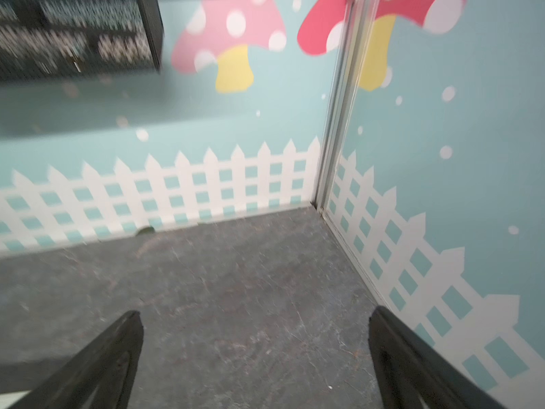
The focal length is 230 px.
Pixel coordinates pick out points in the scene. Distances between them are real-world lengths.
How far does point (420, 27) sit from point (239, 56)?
27.1 cm

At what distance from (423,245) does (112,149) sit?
56.0 centimetres

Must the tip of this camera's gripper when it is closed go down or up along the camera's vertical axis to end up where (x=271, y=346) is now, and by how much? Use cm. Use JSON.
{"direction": "down", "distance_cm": 15.2}

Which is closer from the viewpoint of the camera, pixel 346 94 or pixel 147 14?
pixel 147 14

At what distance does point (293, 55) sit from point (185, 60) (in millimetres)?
199

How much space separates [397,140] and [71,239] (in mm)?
700

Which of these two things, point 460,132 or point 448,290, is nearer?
point 460,132

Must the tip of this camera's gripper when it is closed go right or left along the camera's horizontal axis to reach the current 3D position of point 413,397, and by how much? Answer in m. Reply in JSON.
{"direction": "right", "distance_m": 0.055}

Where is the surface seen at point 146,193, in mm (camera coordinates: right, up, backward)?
(-290, 25, -502)

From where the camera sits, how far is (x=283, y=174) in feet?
1.916

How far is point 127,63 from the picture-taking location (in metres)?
0.229

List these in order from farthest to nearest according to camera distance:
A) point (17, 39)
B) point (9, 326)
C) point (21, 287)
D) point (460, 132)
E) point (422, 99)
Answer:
point (21, 287)
point (9, 326)
point (422, 99)
point (460, 132)
point (17, 39)

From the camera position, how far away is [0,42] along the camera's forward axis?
0.192m

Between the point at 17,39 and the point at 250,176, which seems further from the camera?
the point at 250,176

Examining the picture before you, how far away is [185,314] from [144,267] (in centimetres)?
13.7

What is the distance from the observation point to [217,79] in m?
0.417

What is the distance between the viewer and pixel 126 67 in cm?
23.0

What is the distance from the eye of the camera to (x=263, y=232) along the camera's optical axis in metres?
0.527

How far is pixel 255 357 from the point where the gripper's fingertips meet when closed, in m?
0.294

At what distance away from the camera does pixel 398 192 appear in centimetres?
37.2

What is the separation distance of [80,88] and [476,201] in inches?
23.09

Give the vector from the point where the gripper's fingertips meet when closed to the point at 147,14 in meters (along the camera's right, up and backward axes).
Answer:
(-0.120, 0.229, -0.123)

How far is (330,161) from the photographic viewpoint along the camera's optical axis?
21.55 inches

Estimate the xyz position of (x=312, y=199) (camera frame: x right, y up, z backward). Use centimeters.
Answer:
(10.8, 1.3, -65.7)

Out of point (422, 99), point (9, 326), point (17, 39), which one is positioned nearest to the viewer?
point (17, 39)

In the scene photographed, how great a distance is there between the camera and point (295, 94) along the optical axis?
1.569ft

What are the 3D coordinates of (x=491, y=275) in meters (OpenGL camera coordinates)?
(0.231, -0.070, -0.268)
